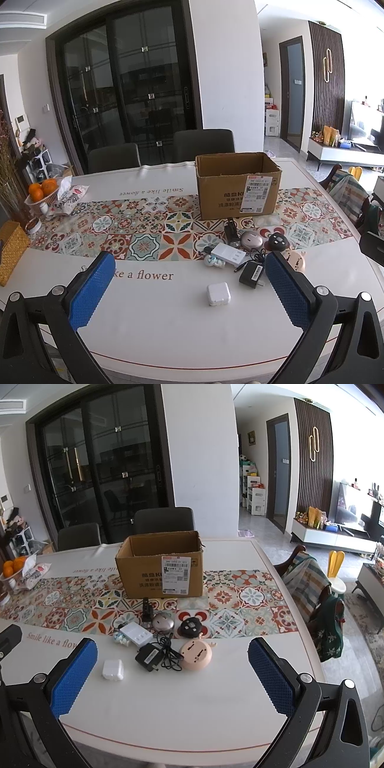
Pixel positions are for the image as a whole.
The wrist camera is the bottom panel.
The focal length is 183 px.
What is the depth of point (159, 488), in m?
1.517
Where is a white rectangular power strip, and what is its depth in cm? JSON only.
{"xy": [138, 634], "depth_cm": 42.8}
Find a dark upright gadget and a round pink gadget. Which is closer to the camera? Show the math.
Dark upright gadget: at (147, 610), depth ≈ 46.8 cm
Round pink gadget: at (196, 654), depth ≈ 35.3 cm
Comparison: 35.3 < 46.8
Answer: round pink gadget
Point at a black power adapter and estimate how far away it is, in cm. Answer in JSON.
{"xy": [147, 657], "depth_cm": 36.4}
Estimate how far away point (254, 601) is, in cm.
49.9
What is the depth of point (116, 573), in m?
0.695
